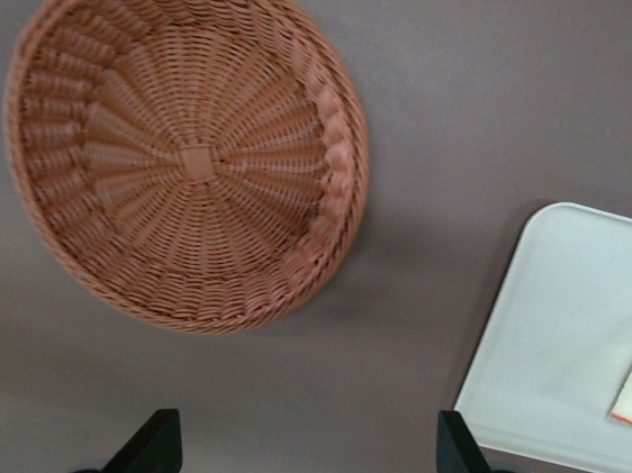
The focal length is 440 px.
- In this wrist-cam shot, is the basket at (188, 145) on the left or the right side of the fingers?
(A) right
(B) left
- B
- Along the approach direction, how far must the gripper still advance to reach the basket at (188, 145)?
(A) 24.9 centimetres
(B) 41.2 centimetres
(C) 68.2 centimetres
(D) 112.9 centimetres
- A
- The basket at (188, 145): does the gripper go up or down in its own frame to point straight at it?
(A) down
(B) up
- B
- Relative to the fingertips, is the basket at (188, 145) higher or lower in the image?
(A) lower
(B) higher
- B
